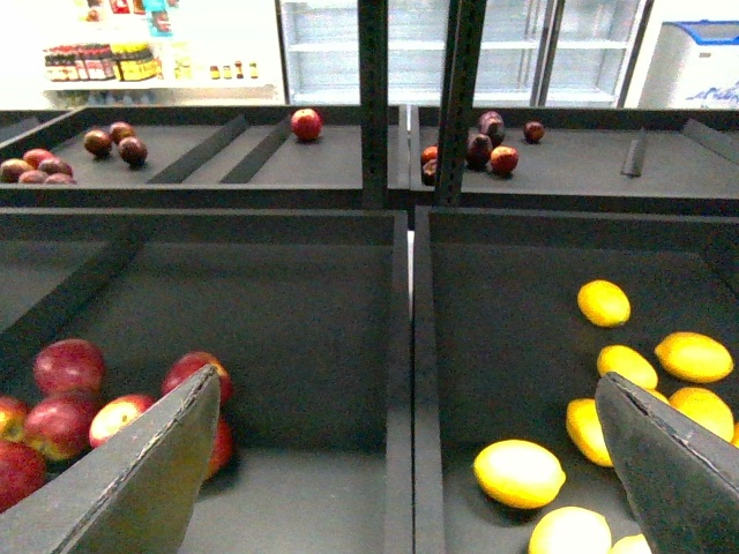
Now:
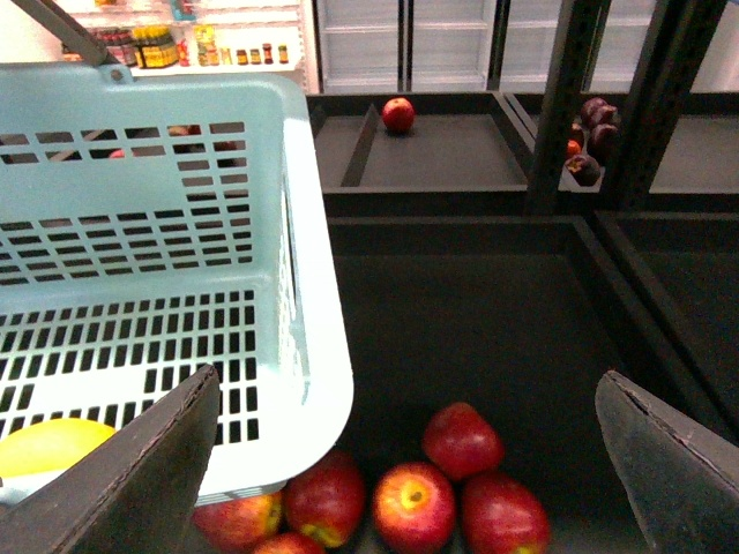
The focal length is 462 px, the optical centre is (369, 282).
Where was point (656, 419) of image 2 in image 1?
on the gripper
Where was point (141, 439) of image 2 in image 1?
on the gripper
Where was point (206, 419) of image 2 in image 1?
on the gripper
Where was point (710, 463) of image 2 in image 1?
on the gripper
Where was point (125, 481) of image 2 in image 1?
on the gripper
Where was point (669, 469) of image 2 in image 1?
on the gripper
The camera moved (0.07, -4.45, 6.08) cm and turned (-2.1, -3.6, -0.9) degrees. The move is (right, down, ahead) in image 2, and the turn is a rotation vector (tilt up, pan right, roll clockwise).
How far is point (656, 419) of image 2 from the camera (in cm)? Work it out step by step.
Same point in image 1: it moves with the camera, so can't triangulate
Estimated depth ≈ 8.0 cm
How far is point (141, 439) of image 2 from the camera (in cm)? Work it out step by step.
Same point in image 1: it moves with the camera, so can't triangulate
Estimated depth ≈ 7.4 cm
